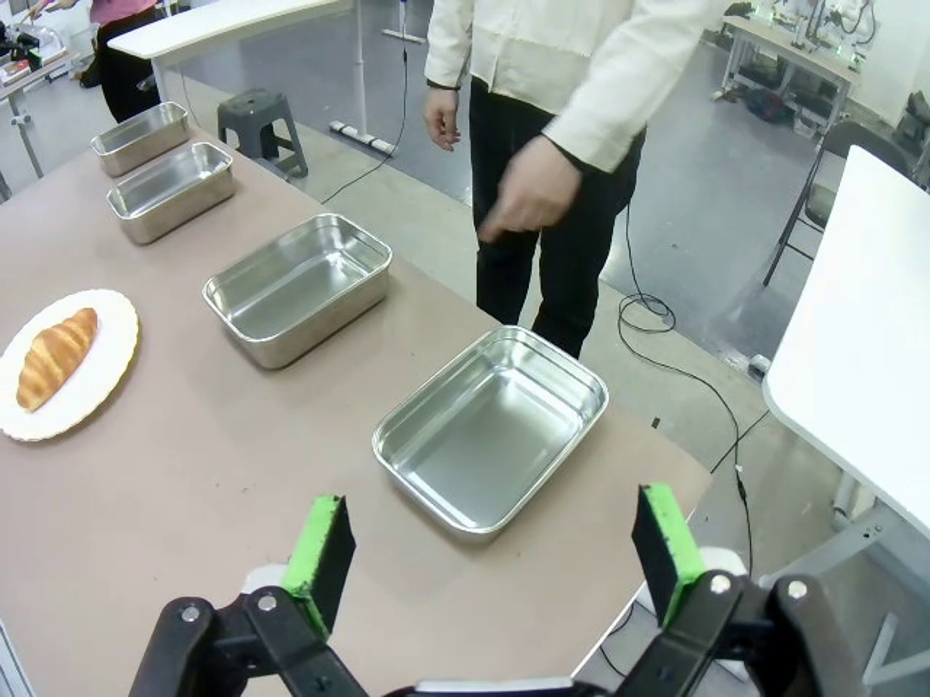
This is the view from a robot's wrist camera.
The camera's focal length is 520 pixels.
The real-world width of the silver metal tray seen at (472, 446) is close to 13.1 cm.
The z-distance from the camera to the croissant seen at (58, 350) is 45.9 cm.
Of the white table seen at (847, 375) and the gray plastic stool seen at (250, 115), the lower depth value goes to the white table.
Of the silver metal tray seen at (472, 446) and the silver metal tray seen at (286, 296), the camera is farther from the silver metal tray seen at (286, 296).
